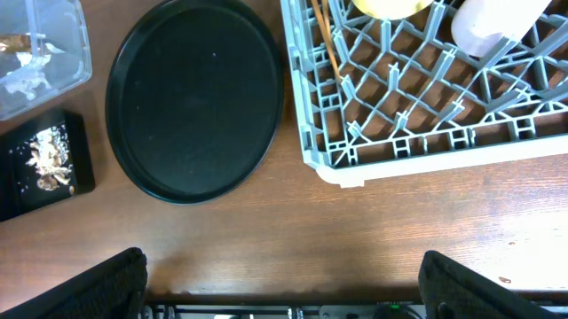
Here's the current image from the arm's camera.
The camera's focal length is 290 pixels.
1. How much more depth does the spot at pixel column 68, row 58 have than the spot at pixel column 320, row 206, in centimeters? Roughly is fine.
18 centimeters more distance.
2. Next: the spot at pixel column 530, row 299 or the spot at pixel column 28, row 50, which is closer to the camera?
The spot at pixel column 530, row 299.
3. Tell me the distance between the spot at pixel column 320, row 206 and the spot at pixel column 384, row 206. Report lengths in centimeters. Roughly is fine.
About 9 centimeters apart.
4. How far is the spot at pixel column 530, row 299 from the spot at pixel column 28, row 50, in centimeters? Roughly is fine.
Somewhere around 97 centimeters.
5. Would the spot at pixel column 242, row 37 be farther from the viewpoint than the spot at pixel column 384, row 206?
yes
